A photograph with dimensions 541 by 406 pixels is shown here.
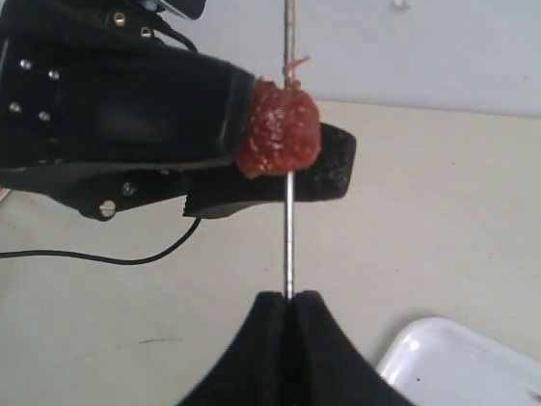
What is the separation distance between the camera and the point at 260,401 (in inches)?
2.83

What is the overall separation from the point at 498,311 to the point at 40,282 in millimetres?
643

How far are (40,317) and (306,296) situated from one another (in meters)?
0.655

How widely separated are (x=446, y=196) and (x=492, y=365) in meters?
0.151

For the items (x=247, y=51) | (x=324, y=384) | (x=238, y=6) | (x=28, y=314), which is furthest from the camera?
(x=28, y=314)

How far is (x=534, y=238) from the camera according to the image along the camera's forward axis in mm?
345

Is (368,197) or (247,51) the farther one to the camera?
(247,51)

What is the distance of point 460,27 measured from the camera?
378 mm

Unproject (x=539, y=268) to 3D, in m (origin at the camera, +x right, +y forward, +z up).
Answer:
(0.188, 0.331, -0.046)

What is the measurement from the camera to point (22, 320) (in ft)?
2.270

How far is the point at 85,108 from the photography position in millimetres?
128

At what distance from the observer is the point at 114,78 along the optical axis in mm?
125

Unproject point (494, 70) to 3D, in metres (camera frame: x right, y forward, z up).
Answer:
(0.187, 0.395, 0.111)

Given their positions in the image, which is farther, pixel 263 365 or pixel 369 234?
pixel 369 234

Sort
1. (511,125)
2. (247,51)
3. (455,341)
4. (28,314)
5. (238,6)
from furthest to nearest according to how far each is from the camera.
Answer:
(28,314), (247,51), (238,6), (511,125), (455,341)

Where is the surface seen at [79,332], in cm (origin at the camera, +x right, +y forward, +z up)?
(-23.3, 59.6, -15.8)

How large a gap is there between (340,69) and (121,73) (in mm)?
439

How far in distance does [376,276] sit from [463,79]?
194mm

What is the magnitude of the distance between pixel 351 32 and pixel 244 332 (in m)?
0.427

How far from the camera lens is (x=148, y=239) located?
637mm

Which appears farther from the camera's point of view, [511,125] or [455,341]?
[511,125]

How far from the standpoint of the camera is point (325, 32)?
1.611 ft

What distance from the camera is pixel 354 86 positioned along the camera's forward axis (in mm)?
542
